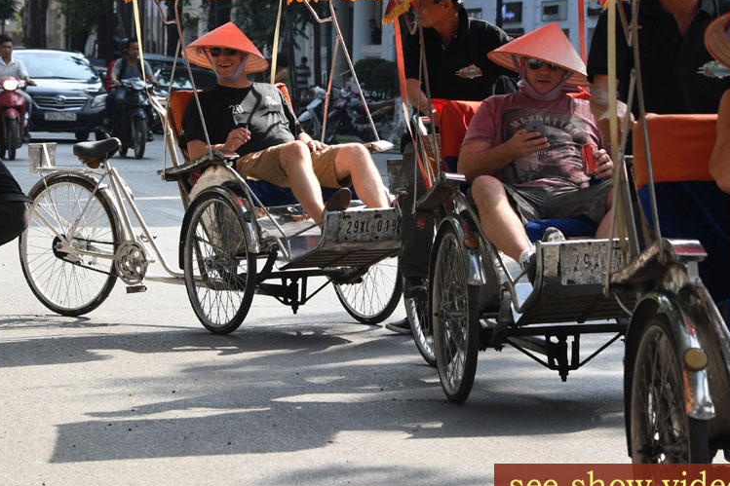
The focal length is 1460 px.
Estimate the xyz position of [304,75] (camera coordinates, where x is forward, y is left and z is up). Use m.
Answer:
(32.54, 1.35, 3.76)

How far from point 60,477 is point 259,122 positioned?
430 centimetres

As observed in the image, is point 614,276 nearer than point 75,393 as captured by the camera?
Yes

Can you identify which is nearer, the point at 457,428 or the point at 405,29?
the point at 457,428

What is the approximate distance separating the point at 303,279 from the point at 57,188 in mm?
1830

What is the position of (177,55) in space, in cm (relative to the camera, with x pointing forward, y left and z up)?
(971, 126, 127)

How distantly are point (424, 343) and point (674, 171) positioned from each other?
108 inches

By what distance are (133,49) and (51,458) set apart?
63.2ft

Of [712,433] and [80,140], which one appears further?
[80,140]

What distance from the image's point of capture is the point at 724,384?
160 inches

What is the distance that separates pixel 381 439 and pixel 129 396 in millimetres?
1399

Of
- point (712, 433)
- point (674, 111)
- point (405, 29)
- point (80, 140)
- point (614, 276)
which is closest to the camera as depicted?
point (712, 433)

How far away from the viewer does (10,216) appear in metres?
8.22

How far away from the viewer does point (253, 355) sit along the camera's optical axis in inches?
311

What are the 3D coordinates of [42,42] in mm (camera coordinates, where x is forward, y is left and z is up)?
(54081, 12157, 7566)

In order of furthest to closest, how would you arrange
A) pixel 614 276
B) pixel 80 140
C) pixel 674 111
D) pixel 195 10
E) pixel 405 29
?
pixel 195 10 > pixel 80 140 > pixel 405 29 > pixel 674 111 > pixel 614 276

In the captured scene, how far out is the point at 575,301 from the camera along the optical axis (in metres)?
5.96

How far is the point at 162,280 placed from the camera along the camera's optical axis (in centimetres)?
907

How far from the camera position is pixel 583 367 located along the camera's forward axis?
302 inches

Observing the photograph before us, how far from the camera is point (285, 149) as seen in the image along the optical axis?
861 cm

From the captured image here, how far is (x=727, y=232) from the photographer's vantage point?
200 inches

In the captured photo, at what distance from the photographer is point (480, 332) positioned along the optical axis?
6373 mm

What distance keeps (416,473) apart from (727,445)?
1575 mm
